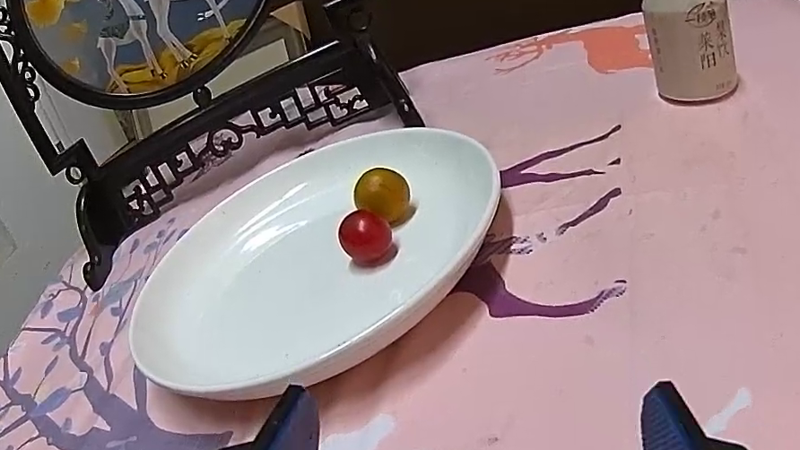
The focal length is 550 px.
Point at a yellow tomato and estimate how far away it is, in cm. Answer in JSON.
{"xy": [382, 192], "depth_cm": 33.7}
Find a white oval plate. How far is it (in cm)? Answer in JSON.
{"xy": [223, 329], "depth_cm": 32.2}
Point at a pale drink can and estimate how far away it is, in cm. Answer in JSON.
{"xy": [691, 38], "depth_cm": 34.5}
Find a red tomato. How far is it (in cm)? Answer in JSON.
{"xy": [367, 237], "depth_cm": 31.1}
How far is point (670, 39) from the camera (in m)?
0.354
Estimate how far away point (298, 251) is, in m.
0.369
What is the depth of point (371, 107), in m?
0.550
